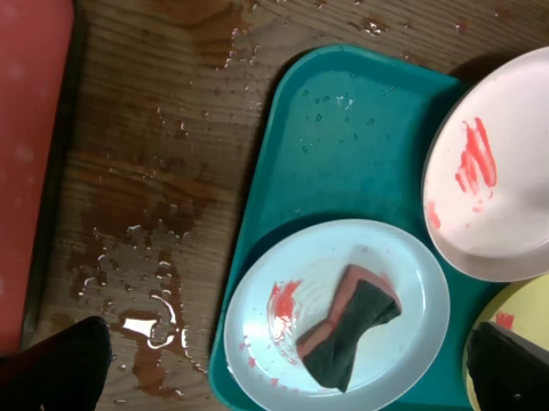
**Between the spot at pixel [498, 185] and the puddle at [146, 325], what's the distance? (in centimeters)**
30.4 cm.

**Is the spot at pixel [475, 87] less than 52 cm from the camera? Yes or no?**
Yes.

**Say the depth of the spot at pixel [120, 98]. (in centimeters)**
25.0 cm.

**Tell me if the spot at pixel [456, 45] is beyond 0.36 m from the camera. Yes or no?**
No.

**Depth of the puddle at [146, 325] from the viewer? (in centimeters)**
29.5 cm.

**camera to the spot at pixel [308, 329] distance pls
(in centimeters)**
31.0 cm.

